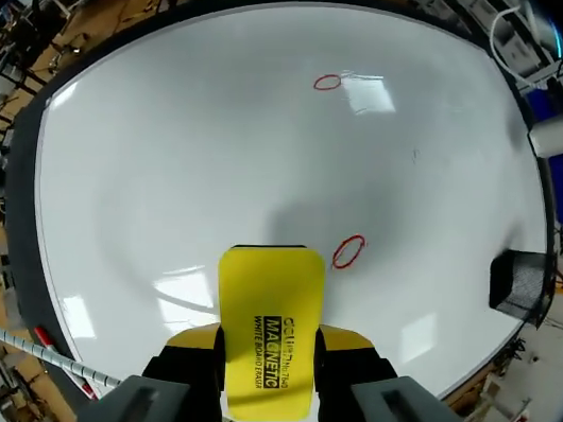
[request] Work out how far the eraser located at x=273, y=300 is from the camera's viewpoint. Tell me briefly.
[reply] The range from the camera to the eraser located at x=273, y=300 is 90 mm.
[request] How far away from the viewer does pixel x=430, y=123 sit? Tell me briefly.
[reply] Looking through the camera, pixel x=430, y=123 is about 198 mm away.
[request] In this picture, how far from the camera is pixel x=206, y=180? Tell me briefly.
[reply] Seen from the camera, pixel x=206, y=180 lies at a depth of 176 mm.
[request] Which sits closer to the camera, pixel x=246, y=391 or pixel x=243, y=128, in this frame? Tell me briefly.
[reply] Comparing how far pixel x=246, y=391 and pixel x=243, y=128 are from the camera, the nearer is pixel x=246, y=391.
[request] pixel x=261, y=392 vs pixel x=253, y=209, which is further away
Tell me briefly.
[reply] In this photo, of pixel x=261, y=392 and pixel x=253, y=209, the more distant one is pixel x=253, y=209.
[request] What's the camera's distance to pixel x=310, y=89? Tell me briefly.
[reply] From where the picture was taken, pixel x=310, y=89 is about 189 mm away.
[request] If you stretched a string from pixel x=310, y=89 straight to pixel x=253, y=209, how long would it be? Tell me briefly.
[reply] Taking depth into account, pixel x=310, y=89 and pixel x=253, y=209 are 126 mm apart.
